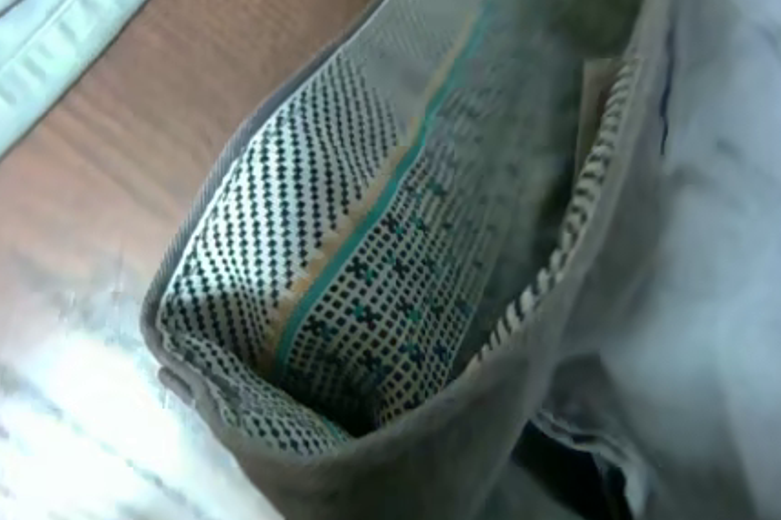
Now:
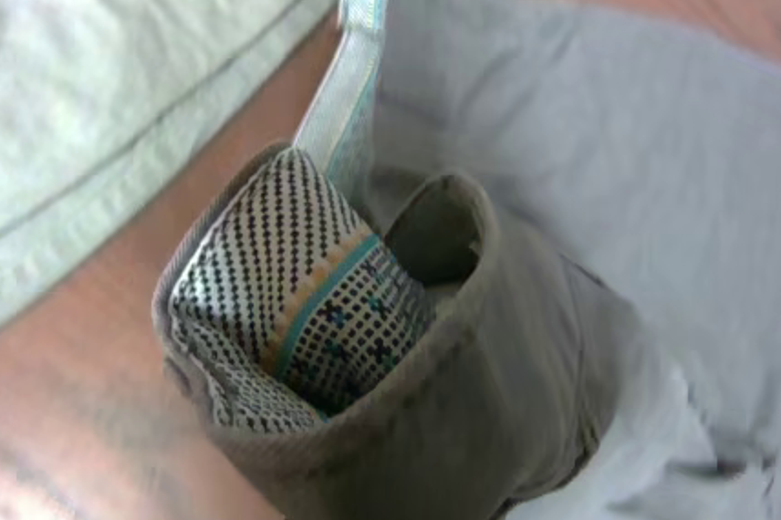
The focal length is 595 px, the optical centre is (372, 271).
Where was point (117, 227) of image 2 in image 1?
[87, 59]
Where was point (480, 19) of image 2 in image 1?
out of view
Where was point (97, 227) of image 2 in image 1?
[56, 60]
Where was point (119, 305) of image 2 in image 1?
[98, 170]
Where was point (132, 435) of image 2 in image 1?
[133, 333]
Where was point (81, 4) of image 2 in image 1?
out of view
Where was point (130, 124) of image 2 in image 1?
out of view
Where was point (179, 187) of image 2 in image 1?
out of view
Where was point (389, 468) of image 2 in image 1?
on the gripper
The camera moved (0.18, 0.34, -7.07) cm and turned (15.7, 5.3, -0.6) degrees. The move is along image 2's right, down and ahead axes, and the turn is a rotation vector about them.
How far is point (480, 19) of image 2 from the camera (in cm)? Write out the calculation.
In image 1: out of view, so can't triangulate
Depth: about 35.3 cm
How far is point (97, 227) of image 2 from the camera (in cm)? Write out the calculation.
In image 1: (56, 60)
Lens distortion: small
Corrected for the turn = (56, 60) rotated by (-15.7, -5.3, 0.6) degrees = (4, 221)
Shift in x = 4 - 97 = -93 px
Pixels from centre = 4 - 372 = -368 px
Depth = (focal length * move right - pixels from centre * move ahead) / shift = (595 * 0.18 - (-368) * (-7.07)) / (-93) = (107.1 - 2601.76) / (-93) = -2494.66 / (-93) = 26.8 cm
